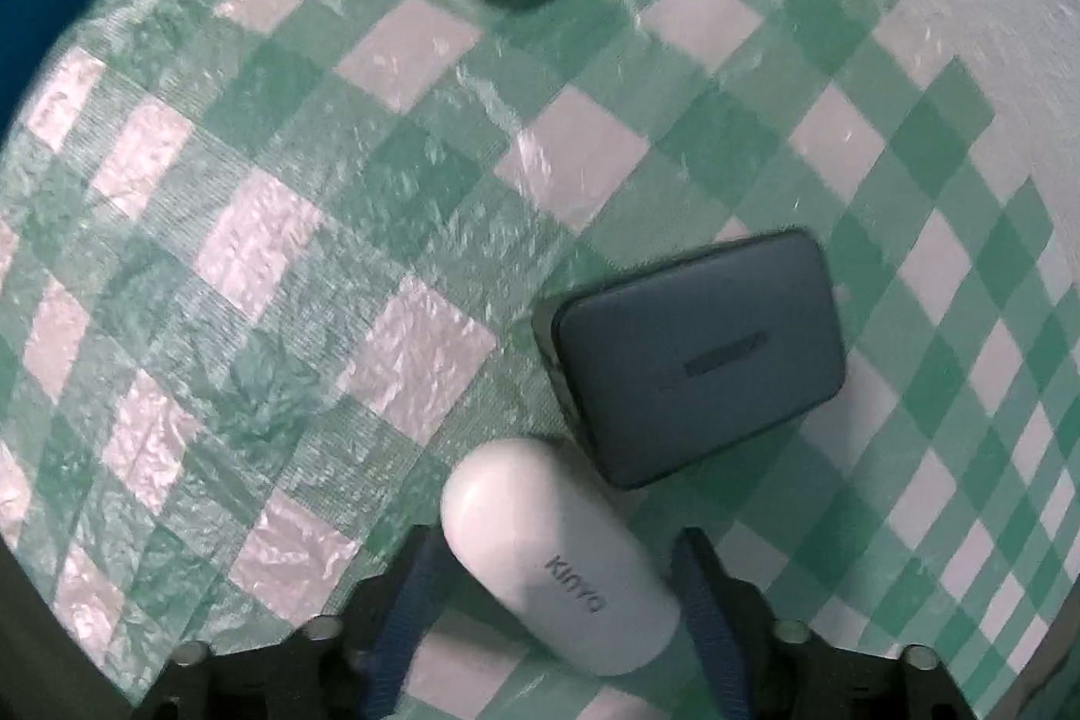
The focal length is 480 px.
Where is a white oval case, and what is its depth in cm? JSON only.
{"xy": [559, 566], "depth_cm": 10.4}
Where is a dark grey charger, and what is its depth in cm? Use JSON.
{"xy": [696, 366], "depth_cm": 9.0}
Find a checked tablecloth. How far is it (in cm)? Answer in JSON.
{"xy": [265, 265], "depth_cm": 10.6}
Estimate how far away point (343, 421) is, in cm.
11.6
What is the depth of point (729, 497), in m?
0.135
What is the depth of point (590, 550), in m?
0.105
